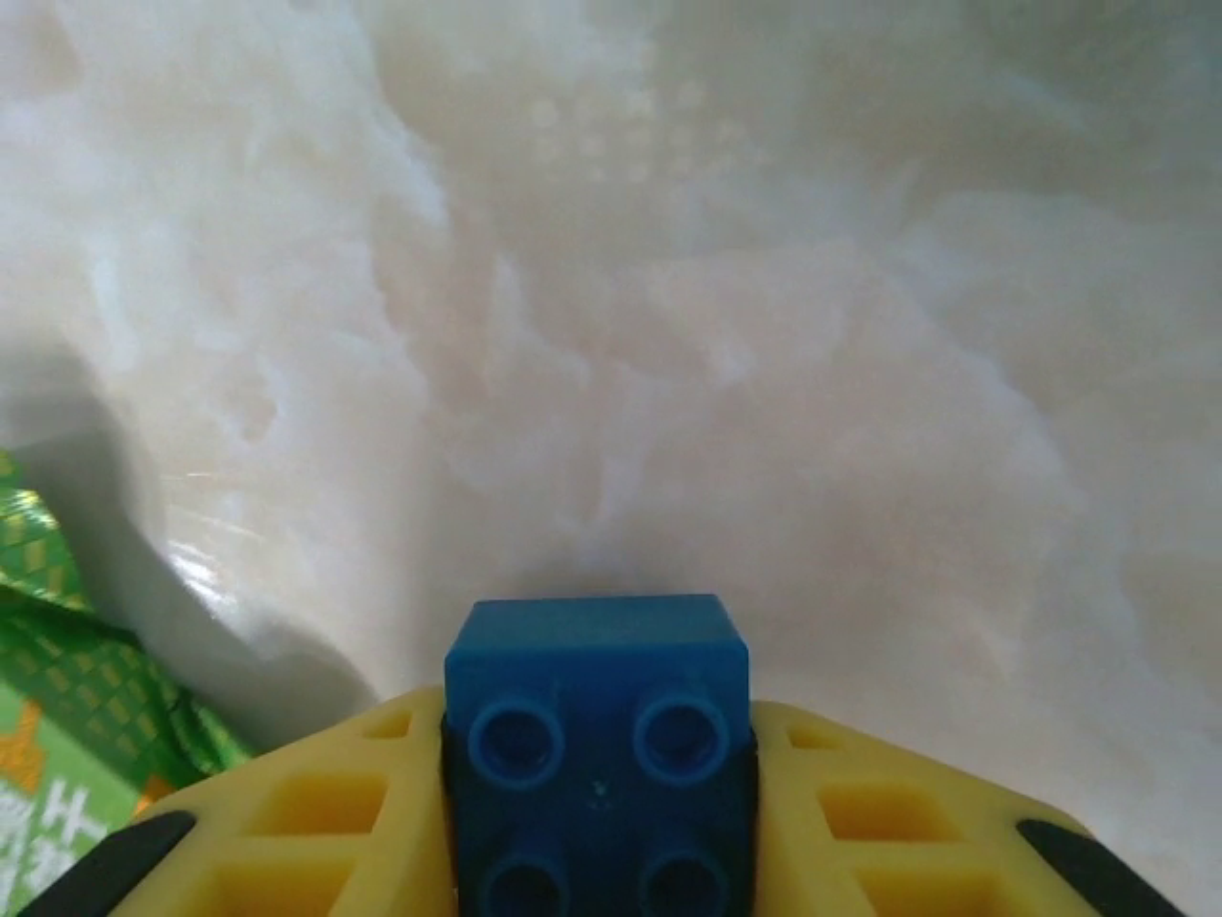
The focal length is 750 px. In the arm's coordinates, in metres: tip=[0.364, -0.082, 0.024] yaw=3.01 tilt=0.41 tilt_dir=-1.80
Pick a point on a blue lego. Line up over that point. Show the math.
Blue lego: at (596, 734)
Going straight down, the gripper lands at: (604, 739)
Offset right in the picture ≈ -0.001 m
Offset up in the picture ≈ 0.007 m
Picture right, in the arm's axes = (cos(yaw), sin(yaw)) = (cos(3.01), sin(3.01)) = (-0.991, 0.131)
Picture up, in the arm's axes = (-sin(yaw), cos(yaw)) = (-0.131, -0.991)
Move = offset right × picture right + offset up × picture up = -0.001 × (-0.991, 0.131) + 0.007 × (-0.131, -0.991) = (0.000, -0.007) m
New position = tip + move = (0.364, -0.082) + (0.000, -0.007) = (0.364, -0.089) m
Distance to move = √(0.000² + (-0.007)²) = 0.007 m
Already lined up (within 0.02 m)? 0.007 < 0.02, so yes
